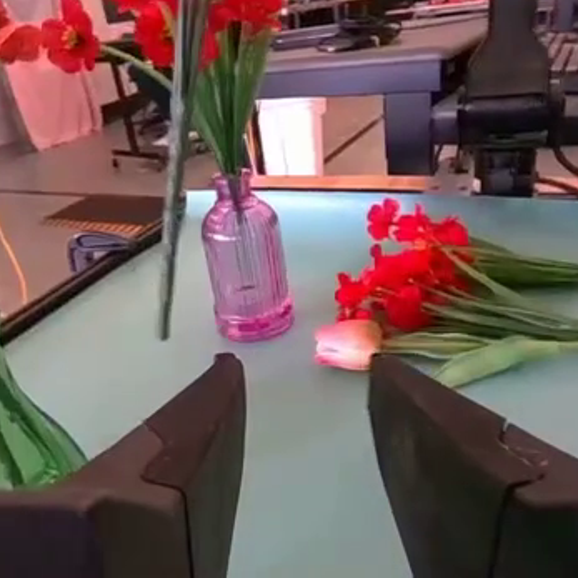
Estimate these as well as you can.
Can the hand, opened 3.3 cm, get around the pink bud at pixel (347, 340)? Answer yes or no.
no
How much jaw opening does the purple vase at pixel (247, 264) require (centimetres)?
5.8 cm
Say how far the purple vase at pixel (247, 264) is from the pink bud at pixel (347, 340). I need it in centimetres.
9.5 cm
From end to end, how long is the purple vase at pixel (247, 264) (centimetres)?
12.6 cm
